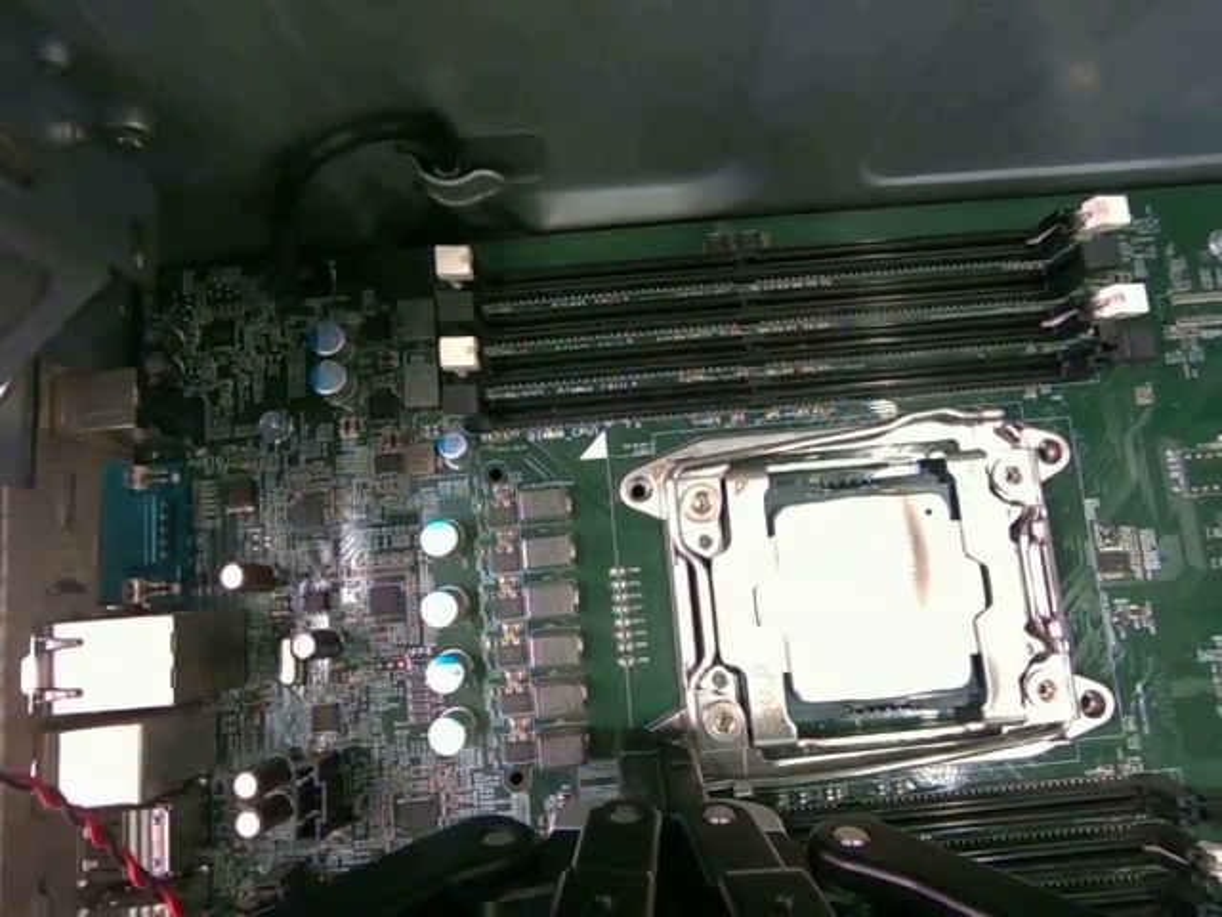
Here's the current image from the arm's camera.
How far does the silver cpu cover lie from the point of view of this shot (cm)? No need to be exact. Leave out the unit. 16
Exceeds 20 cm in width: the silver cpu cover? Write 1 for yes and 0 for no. 0
